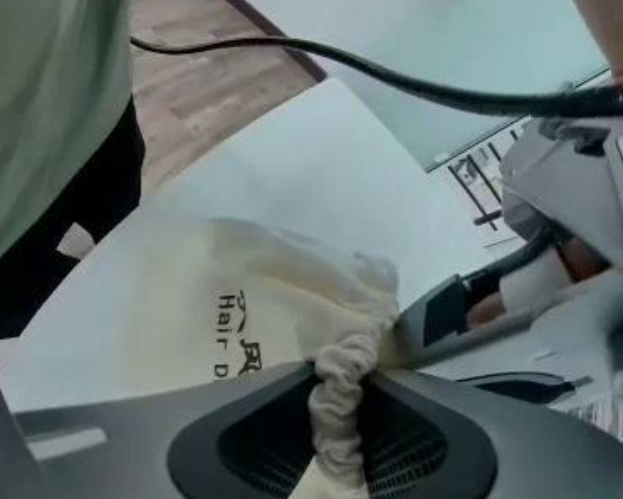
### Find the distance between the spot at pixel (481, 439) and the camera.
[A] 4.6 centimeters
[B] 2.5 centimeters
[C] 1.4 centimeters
A

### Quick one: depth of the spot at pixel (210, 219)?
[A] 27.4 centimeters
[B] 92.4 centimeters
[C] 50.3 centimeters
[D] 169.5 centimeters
A

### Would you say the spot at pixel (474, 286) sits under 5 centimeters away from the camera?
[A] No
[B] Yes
A

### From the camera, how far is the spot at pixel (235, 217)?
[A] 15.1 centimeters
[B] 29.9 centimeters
B

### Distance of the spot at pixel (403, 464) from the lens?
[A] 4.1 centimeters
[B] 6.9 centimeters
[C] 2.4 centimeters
B

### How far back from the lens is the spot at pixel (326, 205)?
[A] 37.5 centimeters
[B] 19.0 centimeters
A

